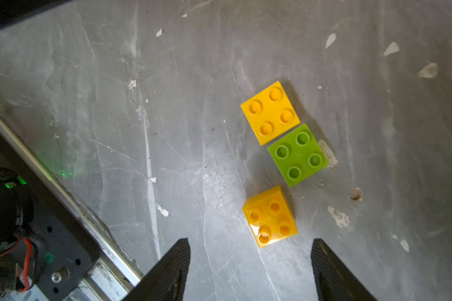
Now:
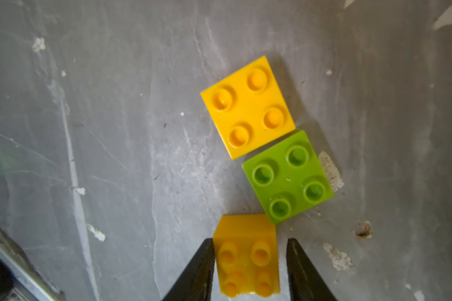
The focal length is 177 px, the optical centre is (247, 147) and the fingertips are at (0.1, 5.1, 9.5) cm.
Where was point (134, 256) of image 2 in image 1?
[189, 227]
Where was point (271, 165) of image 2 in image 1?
[286, 145]
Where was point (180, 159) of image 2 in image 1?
[223, 152]
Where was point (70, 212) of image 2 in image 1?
[145, 196]
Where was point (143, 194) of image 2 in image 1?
[197, 179]
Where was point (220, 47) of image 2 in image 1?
[248, 77]
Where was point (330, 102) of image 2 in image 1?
[323, 106]
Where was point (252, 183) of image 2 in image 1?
[274, 158]
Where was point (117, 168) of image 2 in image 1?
[179, 161]
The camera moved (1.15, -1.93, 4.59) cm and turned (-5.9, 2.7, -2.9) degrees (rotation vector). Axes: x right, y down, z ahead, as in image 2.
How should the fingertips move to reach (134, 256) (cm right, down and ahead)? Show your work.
In image 1: (189, 227)
Lens distortion: small
Without the rotation = (189, 227) rotated by (5.9, -2.7, 2.9) degrees = (179, 204)
Shift in y = 204 - 256 = -52 px
Pixels from centre = 204 - 147 = 57 px
Depth = (focal length × move down - pixels from centre × move ahead) / shift = (177 × (-1.93) - 57 × 4.59) / (-52) = (-341.61 - 261.63) / (-52) = -603.24 / (-52) = 11.6 cm
Right of the camera ≈ -7.4 cm
Down from the camera ≈ 6.7 cm
From the fingertips = (right, down, depth) - fingertips = (-7.4, 6.7, 11.6) - (0.1, 5.1, 9.5) = (-7.5, 1.6, 2.1) cm
Between the fingers? no
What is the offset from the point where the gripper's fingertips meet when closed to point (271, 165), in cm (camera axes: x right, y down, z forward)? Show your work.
In image 1: (286, 145)
Lens distortion: small
Without the rotation = (286, 145) rotated by (5.9, -2.7, 2.9) degrees = (278, 129)
Shift in y = 129 - 165 = -36 px
Pixels from centre = 129 - 147 = -18 px
Depth = (focal length × move down - pixels from centre × move ahead) / shift = (177 × (-1.93) - (-18) × 4.59) / (-36) = (-341.61 - (-82.62)) / (-36) = -258.99 / (-36) = 7.2 cm
Right of the camera = (x - centre x) × depth / focal length = (271 - 247) × 7.2 / 177 = 1.0 cm
Down from the camera = (y - centre y) × depth / focal length = (165 - 147) × 7.2 / 177 = 0.7 cm
From the fingertips = (right, down, depth) - fingertips = (1.0, 0.7, 7.2) - (0.1, 5.1, 9.5) = (0.9, -4.4, -2.3) cm
Between the fingers? no
